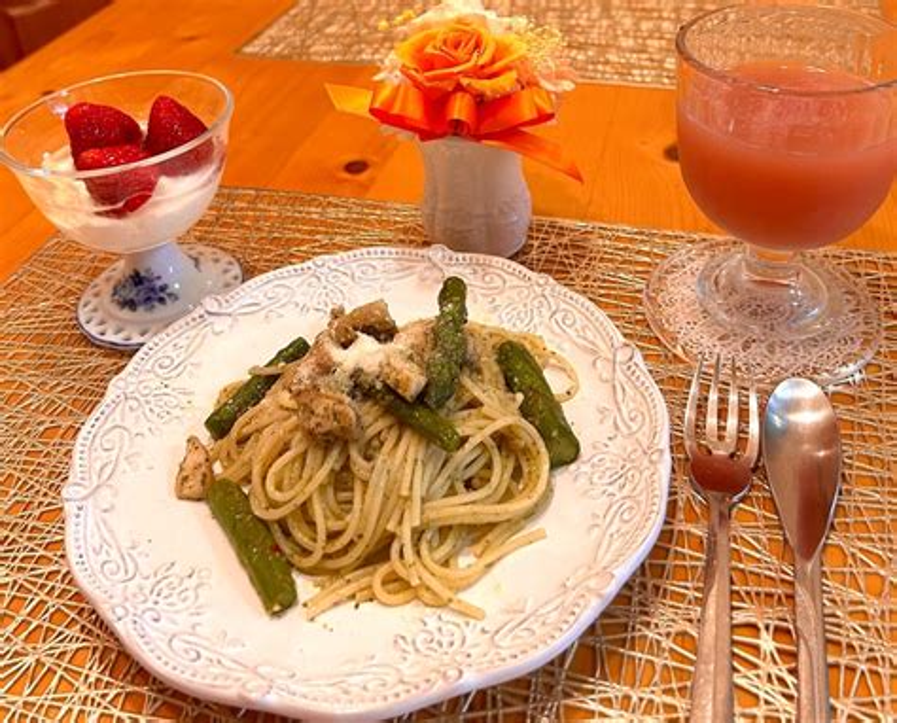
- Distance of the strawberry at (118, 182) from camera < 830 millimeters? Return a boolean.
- True
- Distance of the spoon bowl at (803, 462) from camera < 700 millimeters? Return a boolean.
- True
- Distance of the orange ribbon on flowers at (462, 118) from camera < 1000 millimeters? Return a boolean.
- True
